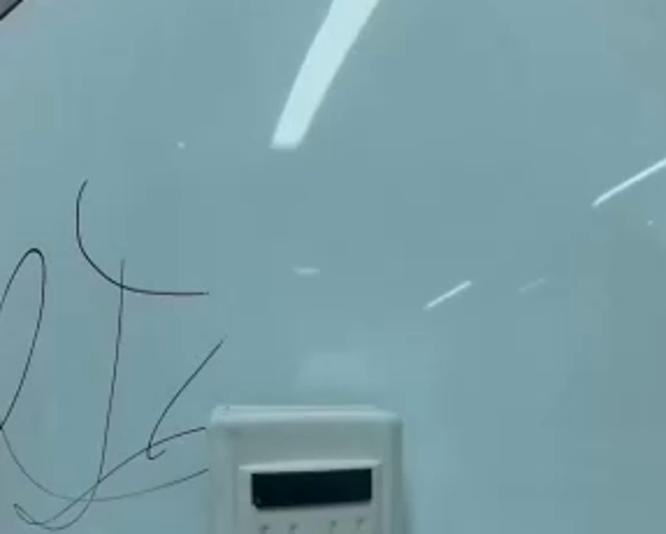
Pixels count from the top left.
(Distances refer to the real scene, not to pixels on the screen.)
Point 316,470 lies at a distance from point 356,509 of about 16 mm.
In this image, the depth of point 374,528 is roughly 78 mm.
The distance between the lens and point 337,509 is 79 mm.
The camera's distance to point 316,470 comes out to 82 mm.
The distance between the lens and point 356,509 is 79 mm.
